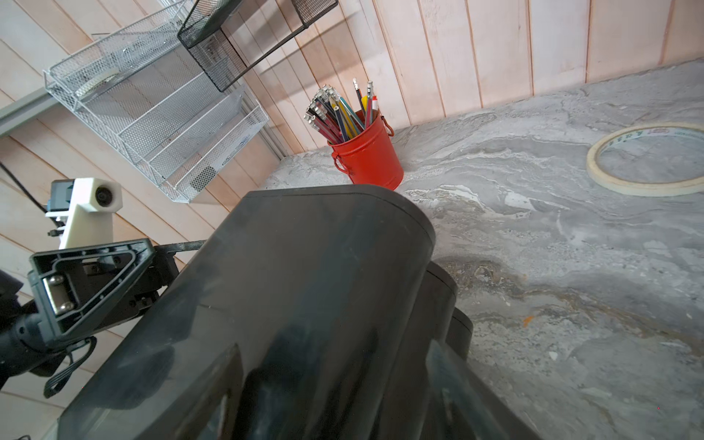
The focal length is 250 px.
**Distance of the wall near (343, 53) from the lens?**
0.56 meters

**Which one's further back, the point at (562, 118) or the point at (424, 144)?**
the point at (424, 144)

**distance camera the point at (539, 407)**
0.18 meters

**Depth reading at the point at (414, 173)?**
0.44 meters

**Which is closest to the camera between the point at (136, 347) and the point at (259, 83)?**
the point at (136, 347)

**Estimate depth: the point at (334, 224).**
0.14 meters

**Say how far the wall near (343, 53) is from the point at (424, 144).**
0.27 meters

